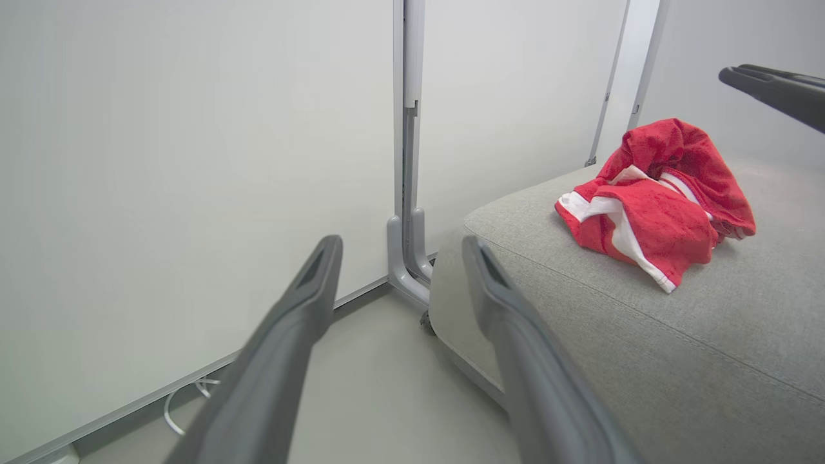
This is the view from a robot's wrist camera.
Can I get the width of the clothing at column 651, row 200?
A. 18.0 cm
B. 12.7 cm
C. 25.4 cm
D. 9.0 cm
A
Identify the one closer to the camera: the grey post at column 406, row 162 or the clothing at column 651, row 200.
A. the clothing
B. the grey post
A
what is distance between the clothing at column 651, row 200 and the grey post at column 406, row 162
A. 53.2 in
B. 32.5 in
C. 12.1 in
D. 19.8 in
D
